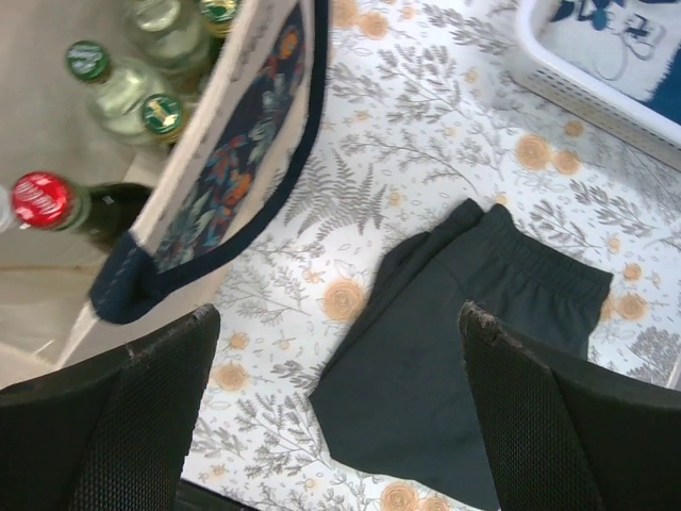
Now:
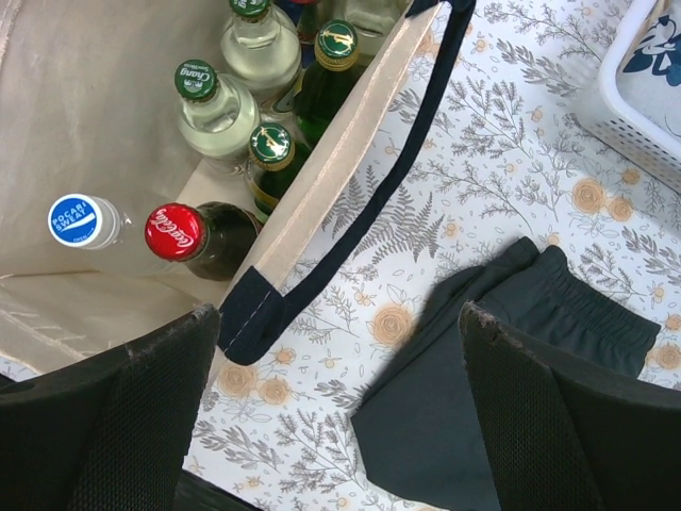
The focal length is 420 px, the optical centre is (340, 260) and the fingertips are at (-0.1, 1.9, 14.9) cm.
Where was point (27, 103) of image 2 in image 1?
out of view
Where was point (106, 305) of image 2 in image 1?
[25, 295]
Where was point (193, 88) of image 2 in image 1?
[84, 69]
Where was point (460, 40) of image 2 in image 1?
out of view
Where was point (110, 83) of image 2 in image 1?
[5, 76]
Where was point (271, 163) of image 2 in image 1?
[165, 134]
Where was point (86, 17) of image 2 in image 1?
out of view
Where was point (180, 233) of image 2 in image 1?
[44, 201]
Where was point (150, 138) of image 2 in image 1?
[69, 132]
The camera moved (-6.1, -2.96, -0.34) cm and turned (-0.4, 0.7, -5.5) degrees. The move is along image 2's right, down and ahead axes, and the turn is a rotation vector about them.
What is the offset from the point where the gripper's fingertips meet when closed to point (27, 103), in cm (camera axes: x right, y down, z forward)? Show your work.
In image 1: out of view, so can't triangulate
Depth by eye: about 20.5 cm
Right of the camera: about -15.6 cm
Down from the camera: about -7.8 cm
Offset = (right, down, depth) - fingertips = (-15.6, -7.8, 20.5) - (-0.1, 1.9, 14.9) = (-15.5, -9.7, 5.6) cm
Between the fingers? no
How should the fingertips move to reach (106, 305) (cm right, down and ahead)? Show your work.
In image 1: (25, 295)
Lens distortion: small
Corrected for the turn = (25, 295) rotated by (0.4, -0.7, 5.5) degrees = (15, 262)
Shift in x = 15 - 106 = -91 px
Pixels from centre = 15 - 340 = -325 px
Depth = (focal length * move right - pixels from centre * move ahead) / shift = (420 * (-6.1) - (-325) * (-0.34)) / (-91) = (-2562 - 110.5) / (-91) = -2672.5 / (-91) = 29.4 cm
Right of the camera: about -16.6 cm
Down from the camera: about 3.2 cm
Offset = (right, down, depth) - fingertips = (-16.6, 3.2, 29.4) - (-0.1, 1.9, 14.9) = (-16.5, 1.3, 14.5) cm
Between the fingers? no
